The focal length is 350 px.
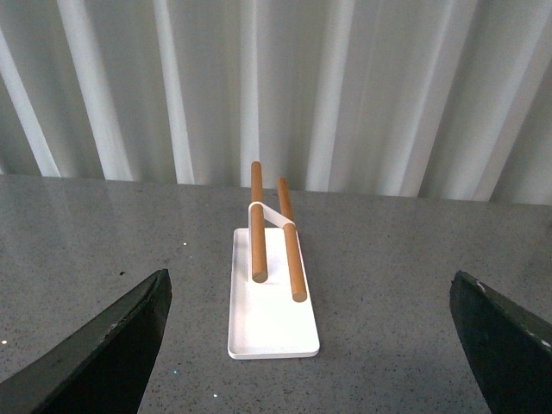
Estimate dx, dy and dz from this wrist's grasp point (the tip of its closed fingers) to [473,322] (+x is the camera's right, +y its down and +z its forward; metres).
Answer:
(0.043, 0.007, -0.012)

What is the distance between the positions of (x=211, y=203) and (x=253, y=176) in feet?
0.71

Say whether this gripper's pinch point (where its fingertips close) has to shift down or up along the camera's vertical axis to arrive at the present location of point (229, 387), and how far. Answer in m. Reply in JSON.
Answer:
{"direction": "down", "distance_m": 0.159}

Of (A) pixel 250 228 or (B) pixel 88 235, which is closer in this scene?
(A) pixel 250 228

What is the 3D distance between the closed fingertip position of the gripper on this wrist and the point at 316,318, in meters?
0.35

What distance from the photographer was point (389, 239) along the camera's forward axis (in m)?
0.59

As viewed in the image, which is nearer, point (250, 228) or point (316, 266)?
point (250, 228)

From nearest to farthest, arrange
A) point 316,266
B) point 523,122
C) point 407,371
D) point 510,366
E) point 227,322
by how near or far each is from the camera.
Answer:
point 510,366
point 407,371
point 227,322
point 316,266
point 523,122

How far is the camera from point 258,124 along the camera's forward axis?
64.8cm

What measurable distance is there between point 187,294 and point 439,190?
23.41 inches

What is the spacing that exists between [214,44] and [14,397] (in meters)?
0.64

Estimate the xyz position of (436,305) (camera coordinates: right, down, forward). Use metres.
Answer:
(0.217, 0.127, 0.462)

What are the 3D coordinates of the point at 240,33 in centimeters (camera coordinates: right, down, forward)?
(-6.0, -30.3, 58.1)

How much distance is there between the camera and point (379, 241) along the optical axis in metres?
0.59

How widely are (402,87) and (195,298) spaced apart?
51.5 cm

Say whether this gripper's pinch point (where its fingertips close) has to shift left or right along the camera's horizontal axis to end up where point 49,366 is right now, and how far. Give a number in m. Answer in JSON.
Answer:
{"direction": "left", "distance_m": 0.050}

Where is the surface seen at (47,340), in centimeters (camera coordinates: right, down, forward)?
(-26.2, 14.8, 39.3)

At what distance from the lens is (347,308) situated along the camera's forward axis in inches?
17.82

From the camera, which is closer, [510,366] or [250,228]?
[510,366]

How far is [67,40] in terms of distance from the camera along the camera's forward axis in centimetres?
60.8

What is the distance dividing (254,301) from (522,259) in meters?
0.45

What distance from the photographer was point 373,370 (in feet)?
1.23

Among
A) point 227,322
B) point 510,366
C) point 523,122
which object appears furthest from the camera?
point 523,122

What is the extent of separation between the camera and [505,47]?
1.873 feet

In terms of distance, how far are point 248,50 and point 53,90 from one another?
394mm

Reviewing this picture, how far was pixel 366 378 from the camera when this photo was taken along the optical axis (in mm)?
366

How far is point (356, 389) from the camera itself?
0.35 meters
